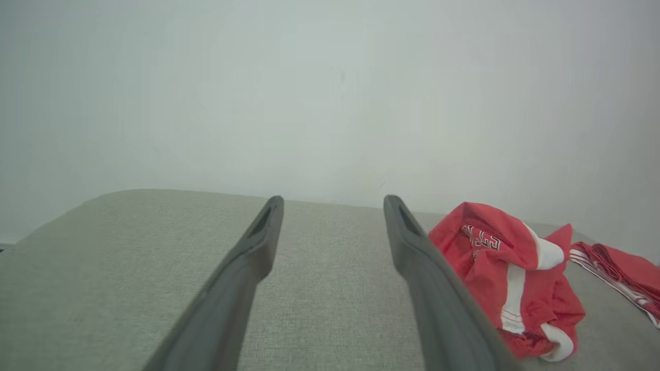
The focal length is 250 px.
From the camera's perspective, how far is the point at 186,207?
399 mm

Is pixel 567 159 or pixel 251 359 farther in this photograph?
pixel 567 159

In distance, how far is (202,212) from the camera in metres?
0.389

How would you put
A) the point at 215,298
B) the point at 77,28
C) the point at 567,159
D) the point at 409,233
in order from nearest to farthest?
the point at 215,298 < the point at 409,233 < the point at 77,28 < the point at 567,159

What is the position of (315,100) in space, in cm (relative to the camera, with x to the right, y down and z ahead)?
(-3.4, -21.9, 57.1)

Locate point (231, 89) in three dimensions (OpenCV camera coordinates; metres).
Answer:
(-0.217, -0.235, 0.541)

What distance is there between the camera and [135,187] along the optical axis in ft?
1.952

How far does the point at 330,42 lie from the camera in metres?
0.528

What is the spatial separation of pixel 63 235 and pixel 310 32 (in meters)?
0.544

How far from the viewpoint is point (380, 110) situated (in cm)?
59.5

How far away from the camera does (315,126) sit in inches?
23.34

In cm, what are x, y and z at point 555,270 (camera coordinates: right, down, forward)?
(23.8, 8.0, 25.3)

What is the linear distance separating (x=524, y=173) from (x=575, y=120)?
0.197 m

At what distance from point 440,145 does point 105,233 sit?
0.693m

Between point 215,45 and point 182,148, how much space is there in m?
0.238

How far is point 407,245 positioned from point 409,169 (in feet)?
2.018

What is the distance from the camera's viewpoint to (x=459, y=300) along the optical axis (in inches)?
2.43

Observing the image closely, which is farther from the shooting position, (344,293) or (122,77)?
(122,77)

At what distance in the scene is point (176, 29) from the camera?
486 millimetres

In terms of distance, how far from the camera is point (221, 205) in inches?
16.54

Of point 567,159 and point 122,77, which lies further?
point 567,159

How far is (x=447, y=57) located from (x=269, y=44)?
40.1 centimetres

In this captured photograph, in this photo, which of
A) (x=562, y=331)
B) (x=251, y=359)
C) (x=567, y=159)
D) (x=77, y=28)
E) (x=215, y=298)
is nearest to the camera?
(x=215, y=298)
